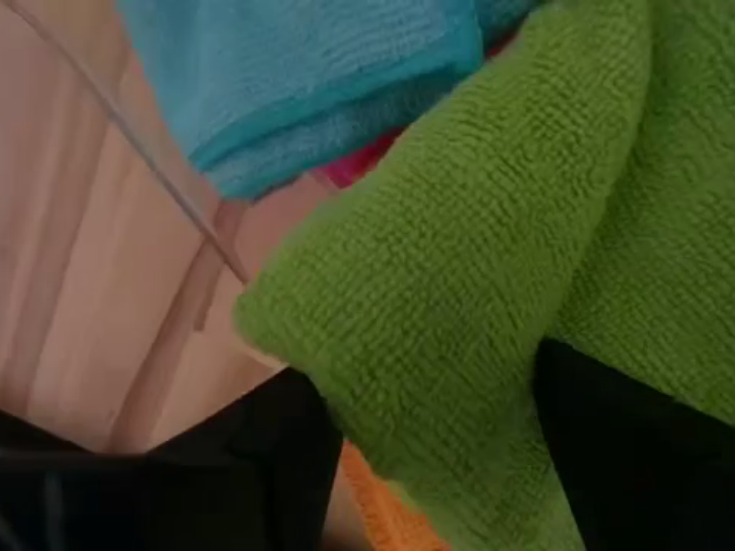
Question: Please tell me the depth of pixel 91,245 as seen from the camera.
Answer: 0.245 m

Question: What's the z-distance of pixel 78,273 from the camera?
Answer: 0.251 m

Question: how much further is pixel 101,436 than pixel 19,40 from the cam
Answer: 0.059 m

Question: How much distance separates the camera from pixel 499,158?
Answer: 0.087 m

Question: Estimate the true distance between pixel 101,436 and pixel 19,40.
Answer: 0.197 m

